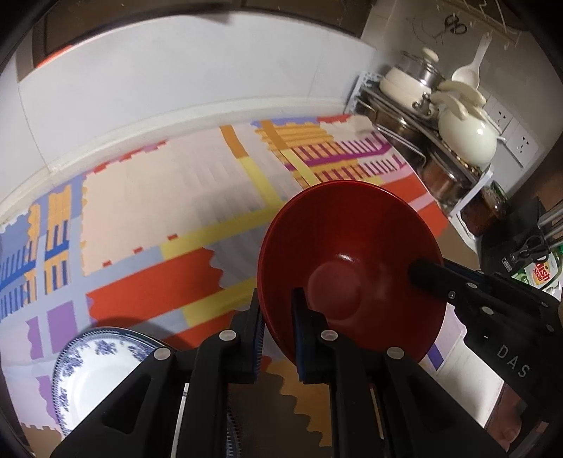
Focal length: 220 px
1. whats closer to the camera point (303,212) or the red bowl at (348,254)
Point (303,212).
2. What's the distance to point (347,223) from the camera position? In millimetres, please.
145 millimetres.
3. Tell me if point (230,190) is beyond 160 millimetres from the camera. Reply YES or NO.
YES.
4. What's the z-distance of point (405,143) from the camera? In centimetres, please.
40 centimetres.
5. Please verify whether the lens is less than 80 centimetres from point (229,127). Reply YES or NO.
YES.
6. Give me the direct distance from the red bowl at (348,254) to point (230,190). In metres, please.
0.21 metres.
